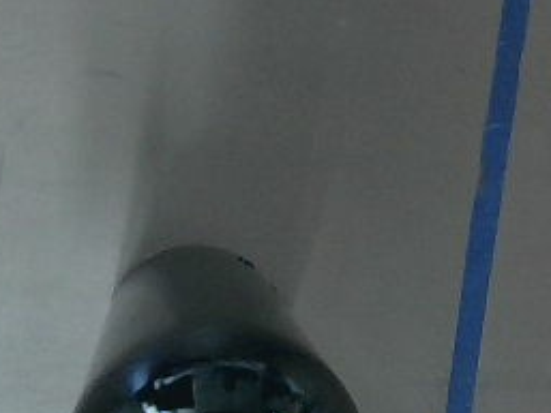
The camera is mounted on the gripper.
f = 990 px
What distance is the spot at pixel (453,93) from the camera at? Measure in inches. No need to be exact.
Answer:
15 in
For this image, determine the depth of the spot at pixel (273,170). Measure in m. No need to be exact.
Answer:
0.37 m
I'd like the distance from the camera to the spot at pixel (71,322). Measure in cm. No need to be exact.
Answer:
37 cm
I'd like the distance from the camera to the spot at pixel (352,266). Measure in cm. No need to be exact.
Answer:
38 cm
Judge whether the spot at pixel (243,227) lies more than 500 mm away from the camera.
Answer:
No
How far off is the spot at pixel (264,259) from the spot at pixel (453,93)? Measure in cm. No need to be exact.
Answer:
9 cm
